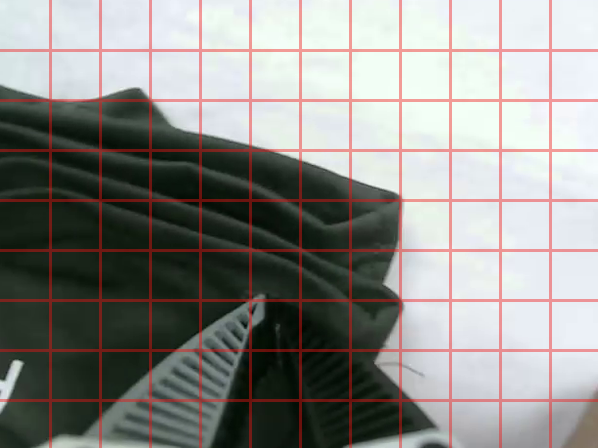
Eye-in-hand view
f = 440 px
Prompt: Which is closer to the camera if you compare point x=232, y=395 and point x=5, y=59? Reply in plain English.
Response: Out of point x=232, y=395 and point x=5, y=59, closest to the camera is point x=232, y=395.

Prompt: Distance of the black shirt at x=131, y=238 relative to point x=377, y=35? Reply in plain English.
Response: The real-world distance between point x=377, y=35 and the black shirt at x=131, y=238 is approximately 11.0 cm.

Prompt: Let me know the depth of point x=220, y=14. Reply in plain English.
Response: The depth of point x=220, y=14 is 15.4 cm.

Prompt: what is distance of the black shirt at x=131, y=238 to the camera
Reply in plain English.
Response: The z-distance from the camera to the black shirt at x=131, y=238 is 15.4 cm.

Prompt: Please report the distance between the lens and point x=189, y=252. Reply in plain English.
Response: The distance from the camera to point x=189, y=252 is 15.2 cm.

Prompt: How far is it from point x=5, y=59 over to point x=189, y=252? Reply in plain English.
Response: The Euclidean distance from point x=5, y=59 to point x=189, y=252 measures 9.9 cm.

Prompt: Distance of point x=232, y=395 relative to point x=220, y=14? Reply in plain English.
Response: The distance separating point x=220, y=14 and point x=232, y=395 is roughly 12.5 cm.

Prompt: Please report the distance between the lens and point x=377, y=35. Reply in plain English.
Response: Measured from the camera, point x=377, y=35 is 15.2 cm away.

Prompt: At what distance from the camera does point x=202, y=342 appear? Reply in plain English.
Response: From the look of it, point x=202, y=342 is 10.5 cm from the camera.

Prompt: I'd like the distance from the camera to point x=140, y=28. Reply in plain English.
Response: The scene depth at point x=140, y=28 is 15.7 cm.

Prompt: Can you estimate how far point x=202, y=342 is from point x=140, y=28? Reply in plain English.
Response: Point x=140, y=28 and point x=202, y=342 sit about 11.5 cm from each other.

